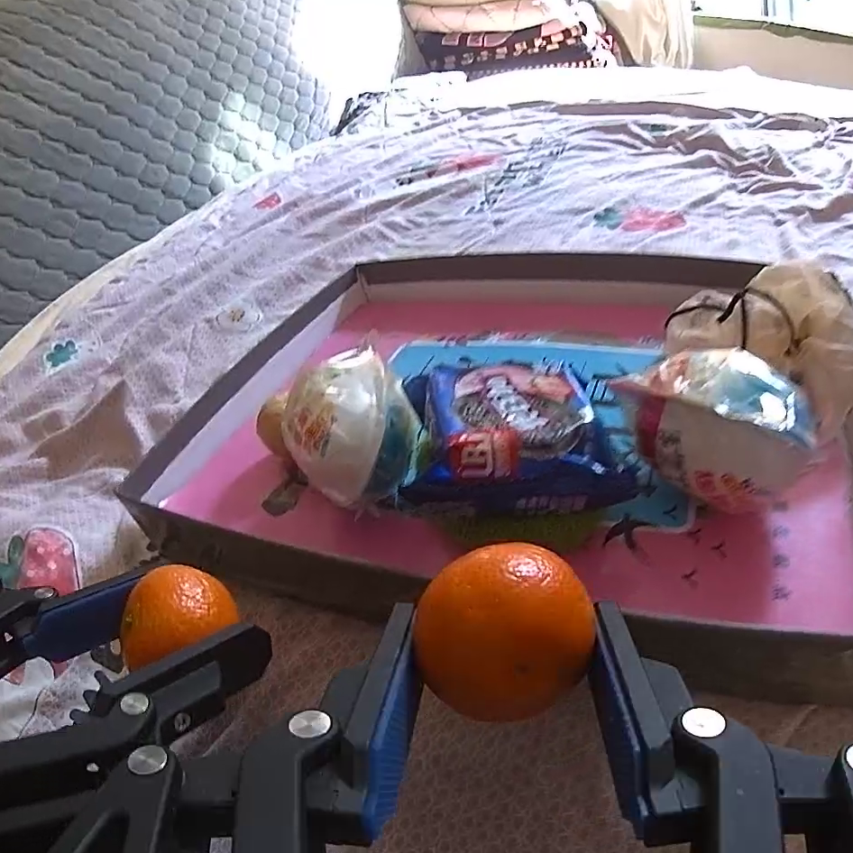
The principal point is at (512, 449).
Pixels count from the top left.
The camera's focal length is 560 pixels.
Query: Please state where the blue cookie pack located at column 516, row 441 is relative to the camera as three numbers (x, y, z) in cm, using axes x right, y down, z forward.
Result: (0.2, -1.0, 15.9)
